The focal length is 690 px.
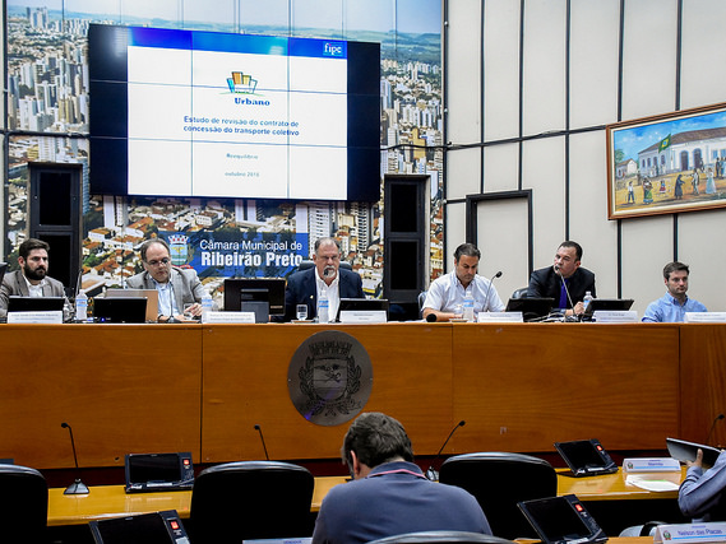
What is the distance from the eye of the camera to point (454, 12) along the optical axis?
7.49 meters

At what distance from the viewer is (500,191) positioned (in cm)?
715

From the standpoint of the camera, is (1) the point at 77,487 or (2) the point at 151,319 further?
(2) the point at 151,319

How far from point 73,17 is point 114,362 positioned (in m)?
4.93

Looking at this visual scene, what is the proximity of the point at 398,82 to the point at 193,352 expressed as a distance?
203 inches

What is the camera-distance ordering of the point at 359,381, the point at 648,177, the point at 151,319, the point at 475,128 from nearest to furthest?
the point at 359,381 < the point at 151,319 < the point at 648,177 < the point at 475,128

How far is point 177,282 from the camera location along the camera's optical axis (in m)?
4.88

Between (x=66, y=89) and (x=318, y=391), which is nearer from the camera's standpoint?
(x=318, y=391)

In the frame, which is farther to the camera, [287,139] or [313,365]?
[287,139]

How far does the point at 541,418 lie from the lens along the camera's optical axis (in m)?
3.19

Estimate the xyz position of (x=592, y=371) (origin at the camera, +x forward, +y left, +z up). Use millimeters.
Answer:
(3253, -1078, -467)

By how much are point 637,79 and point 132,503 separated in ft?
18.7

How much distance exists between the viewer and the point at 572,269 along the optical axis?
530 centimetres

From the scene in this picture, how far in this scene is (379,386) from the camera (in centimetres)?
306

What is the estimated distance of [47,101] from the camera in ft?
21.1

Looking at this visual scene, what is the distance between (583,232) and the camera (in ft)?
21.8

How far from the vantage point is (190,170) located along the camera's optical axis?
21.8 ft

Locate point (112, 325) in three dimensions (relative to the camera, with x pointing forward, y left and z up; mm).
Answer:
(2872, 1043, -224)

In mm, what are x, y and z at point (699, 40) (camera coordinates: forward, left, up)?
(5887, -2859, 1971)

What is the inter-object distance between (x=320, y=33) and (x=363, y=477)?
611 cm

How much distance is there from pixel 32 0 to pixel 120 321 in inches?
179

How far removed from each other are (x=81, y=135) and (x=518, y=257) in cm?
444

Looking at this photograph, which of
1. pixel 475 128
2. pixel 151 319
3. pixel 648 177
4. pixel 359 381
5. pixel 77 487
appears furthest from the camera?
pixel 475 128
